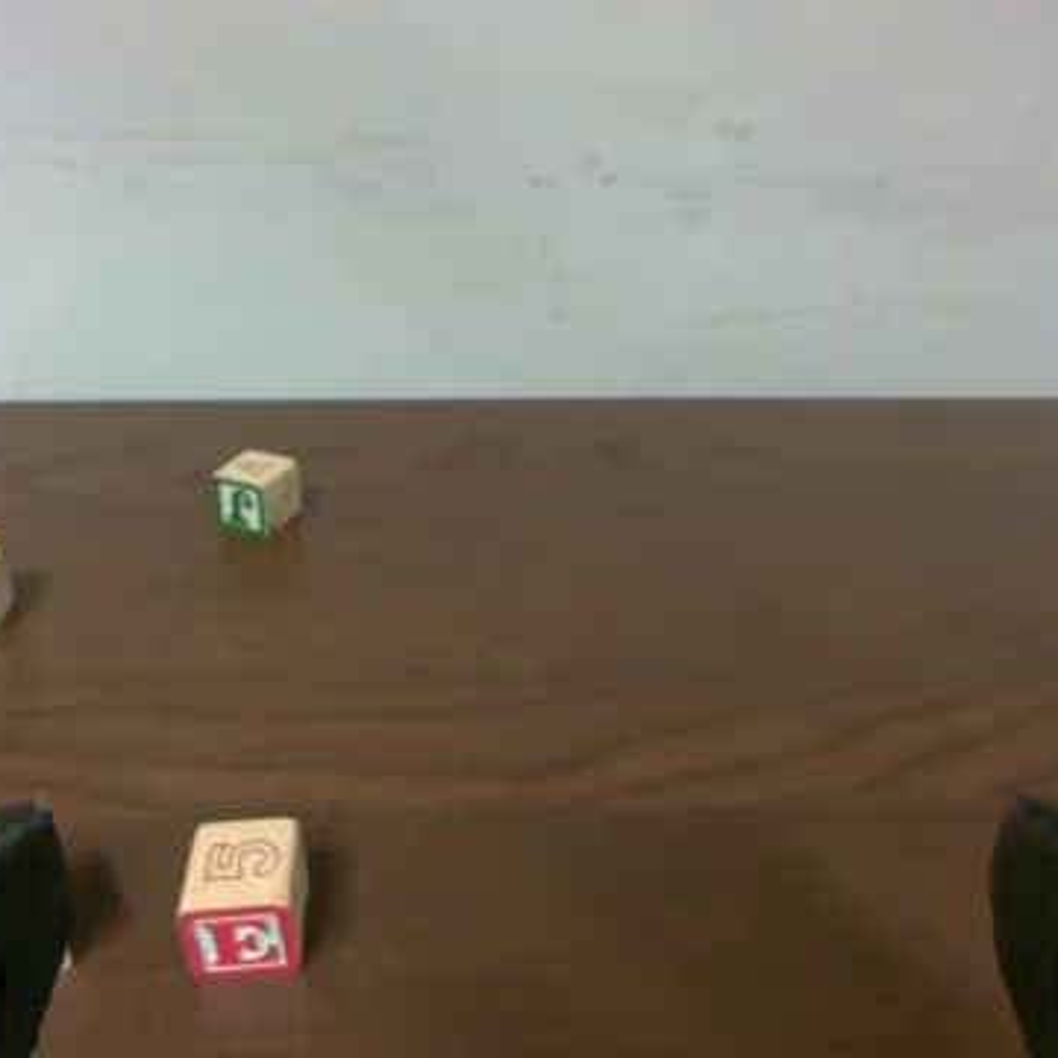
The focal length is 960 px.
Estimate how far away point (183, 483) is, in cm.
51.9
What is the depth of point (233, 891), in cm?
25.6
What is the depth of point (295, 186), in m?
0.58
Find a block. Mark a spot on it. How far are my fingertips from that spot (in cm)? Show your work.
Where the fingertips would meet: at (512, 875), depth: about 9.5 cm
Block: at (245, 877), depth: about 26.1 cm
Forward = object depth - fingertip depth = 26.1 - 9.5 = 16.6 cm
Right of the fingertips: about -7.4 cm
Down from the fingertips: about 6.2 cm
Total distance = sqrt(forward^2 + right^2 + down^2) = sqrt(16.6^2 + (-7.4)^2 + 6.2^2) = 19.2 cm
